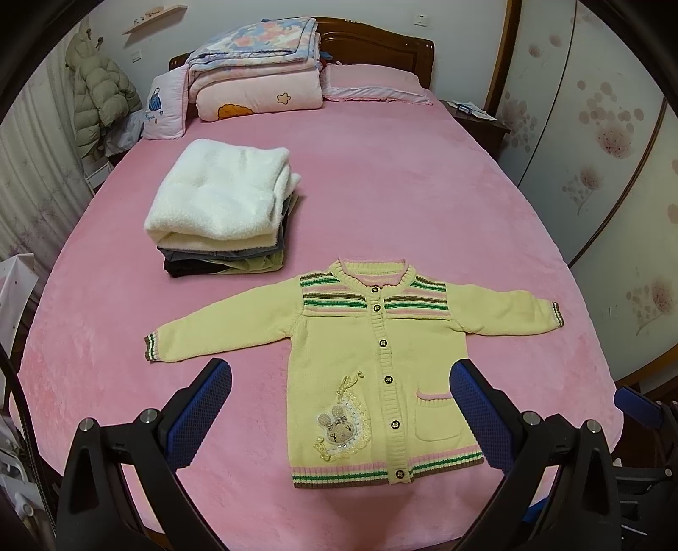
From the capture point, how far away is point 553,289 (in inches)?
19.72

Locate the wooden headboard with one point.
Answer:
(381, 43)

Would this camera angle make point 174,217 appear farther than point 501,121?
No

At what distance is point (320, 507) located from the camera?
0.271 meters

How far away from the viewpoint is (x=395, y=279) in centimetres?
49.1

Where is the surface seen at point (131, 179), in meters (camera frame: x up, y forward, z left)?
(0.417, 0.705, 0.798)

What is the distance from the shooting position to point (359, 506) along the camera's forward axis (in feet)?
0.902

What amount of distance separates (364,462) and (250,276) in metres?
0.386

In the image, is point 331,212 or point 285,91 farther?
point 285,91

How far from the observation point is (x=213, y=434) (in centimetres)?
31.8

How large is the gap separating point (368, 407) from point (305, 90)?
1.177 meters

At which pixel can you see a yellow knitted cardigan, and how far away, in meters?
(381, 360), 0.400 meters

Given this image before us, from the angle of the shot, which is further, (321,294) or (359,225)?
(359,225)

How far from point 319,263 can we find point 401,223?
0.221 meters

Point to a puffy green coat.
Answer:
(101, 98)

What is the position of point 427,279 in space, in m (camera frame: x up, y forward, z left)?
(0.016, 0.495, -0.173)

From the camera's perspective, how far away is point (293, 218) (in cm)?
57.7

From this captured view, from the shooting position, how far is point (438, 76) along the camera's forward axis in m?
1.264

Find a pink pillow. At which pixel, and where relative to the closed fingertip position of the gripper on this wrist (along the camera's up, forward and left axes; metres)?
(373, 83), offset (1.115, 0.938, -0.181)

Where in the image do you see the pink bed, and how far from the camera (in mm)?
(403,190), 660 mm

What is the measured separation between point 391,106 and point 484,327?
1.176 metres

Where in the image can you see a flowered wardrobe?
[593, 126]

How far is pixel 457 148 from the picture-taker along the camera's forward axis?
0.857 m
